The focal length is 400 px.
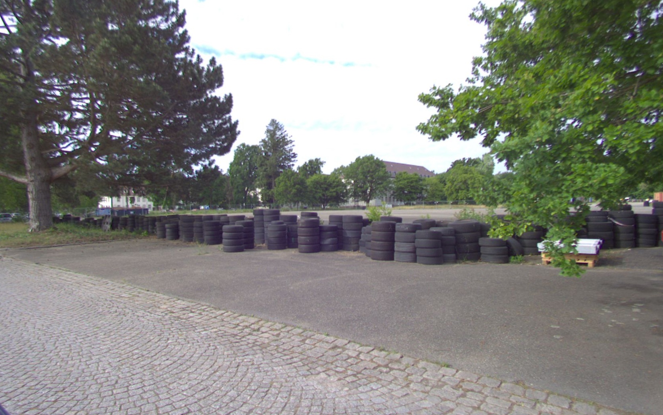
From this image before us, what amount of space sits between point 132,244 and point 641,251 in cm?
1800

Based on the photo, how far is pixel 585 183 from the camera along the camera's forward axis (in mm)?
3975

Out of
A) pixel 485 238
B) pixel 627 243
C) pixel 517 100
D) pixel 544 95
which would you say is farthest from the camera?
pixel 627 243

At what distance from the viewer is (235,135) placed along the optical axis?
2192 centimetres

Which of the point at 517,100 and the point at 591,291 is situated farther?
the point at 591,291

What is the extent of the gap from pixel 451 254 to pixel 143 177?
2052 centimetres

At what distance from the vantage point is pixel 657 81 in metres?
4.64

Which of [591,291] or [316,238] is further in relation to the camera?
[316,238]

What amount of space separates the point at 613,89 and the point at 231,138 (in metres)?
18.0

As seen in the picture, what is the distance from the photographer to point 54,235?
18146 mm

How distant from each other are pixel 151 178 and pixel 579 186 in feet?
83.0

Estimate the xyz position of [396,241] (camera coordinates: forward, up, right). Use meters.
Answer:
(10.45, -0.86, 1.66)

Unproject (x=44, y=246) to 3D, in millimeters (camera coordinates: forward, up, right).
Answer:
(16273, -1616, -12262)

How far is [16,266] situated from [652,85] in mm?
14552

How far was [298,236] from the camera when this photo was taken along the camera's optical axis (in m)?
13.4

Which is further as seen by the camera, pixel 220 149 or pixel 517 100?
pixel 220 149

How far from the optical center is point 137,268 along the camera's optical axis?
31.9 feet

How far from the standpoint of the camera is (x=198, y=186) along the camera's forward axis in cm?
2146

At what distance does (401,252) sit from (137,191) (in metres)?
20.7

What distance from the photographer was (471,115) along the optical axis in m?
5.23

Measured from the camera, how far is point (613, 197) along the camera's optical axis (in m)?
3.96

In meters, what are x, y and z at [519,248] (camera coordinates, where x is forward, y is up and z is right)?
(10.11, -0.98, 4.59)

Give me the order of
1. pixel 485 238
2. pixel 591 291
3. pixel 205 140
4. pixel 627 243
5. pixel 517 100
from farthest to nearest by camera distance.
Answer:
pixel 205 140, pixel 627 243, pixel 485 238, pixel 591 291, pixel 517 100
